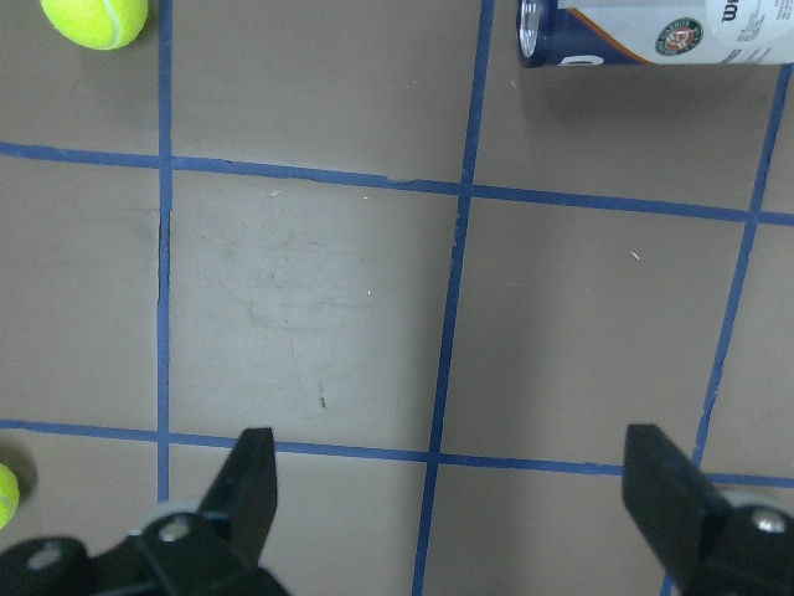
Along where the gripper points, the separation between its tips and the can at (561,31) is 26 cm.
To bring the jaws onto the can at (561,31) vertically in the wrist view, the gripper should travel 16 cm up.
Lining my fingers up with the can at (561,31) takes a sideways move of 8 cm to the right.
